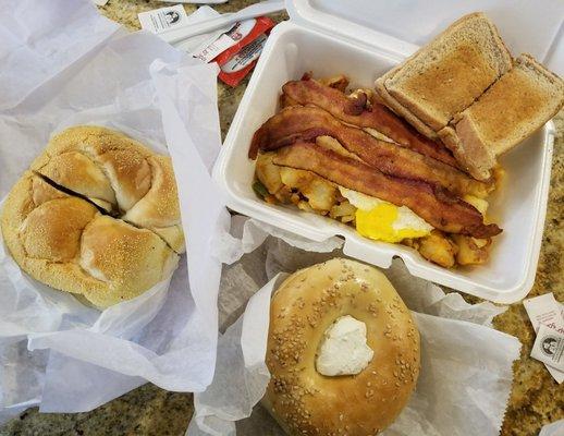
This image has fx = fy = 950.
Operator: How much is the width of the ketchup packet at <237, 49>? Roughly is fine. Reply in plain English.
Robot: Maybe 4 cm.
